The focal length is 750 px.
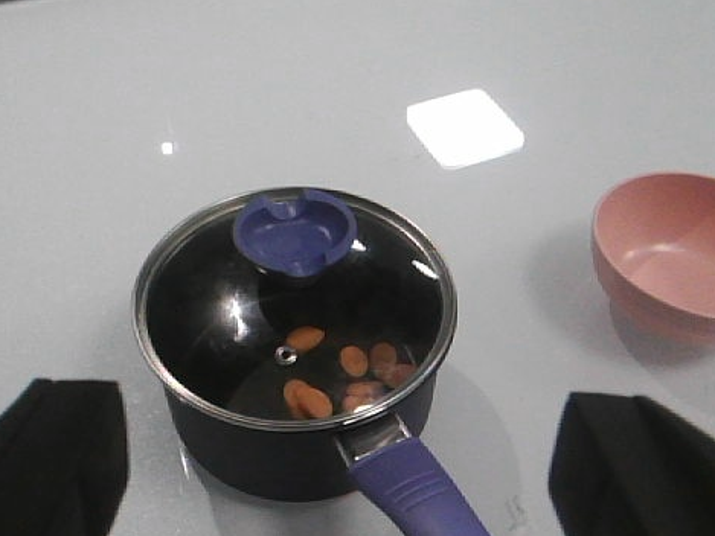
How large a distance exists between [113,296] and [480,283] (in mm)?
255

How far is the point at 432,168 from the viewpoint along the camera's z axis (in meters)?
0.62

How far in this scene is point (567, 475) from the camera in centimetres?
10.4

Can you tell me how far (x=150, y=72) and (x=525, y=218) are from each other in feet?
1.25

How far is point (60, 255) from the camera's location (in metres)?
0.54

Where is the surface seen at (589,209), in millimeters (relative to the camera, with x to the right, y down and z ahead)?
(179, -45, 585)

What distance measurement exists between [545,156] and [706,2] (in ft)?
1.15

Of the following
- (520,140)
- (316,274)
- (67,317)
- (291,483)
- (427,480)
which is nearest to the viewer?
(427,480)

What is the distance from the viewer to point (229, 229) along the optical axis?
45.0 cm

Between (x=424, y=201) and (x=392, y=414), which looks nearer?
(x=392, y=414)

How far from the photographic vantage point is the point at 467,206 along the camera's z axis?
1.918 feet

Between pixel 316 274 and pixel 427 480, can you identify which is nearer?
pixel 427 480

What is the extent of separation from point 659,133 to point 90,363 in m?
0.50

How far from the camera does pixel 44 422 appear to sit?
0.09 meters

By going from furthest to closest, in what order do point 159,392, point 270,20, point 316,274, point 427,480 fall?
point 270,20 > point 159,392 > point 316,274 > point 427,480

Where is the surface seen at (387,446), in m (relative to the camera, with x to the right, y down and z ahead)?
(0.014, 0.083, 0.349)

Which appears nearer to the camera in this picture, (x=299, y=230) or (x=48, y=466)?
(x=48, y=466)

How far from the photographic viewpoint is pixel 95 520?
0.304 feet

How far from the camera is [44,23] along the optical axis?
76.2 centimetres

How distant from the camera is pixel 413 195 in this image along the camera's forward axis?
592mm

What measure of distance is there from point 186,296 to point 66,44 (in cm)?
42.4

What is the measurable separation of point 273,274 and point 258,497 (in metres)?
0.14

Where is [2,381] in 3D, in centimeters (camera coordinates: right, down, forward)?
(-22.1, 7.0, 46.1)
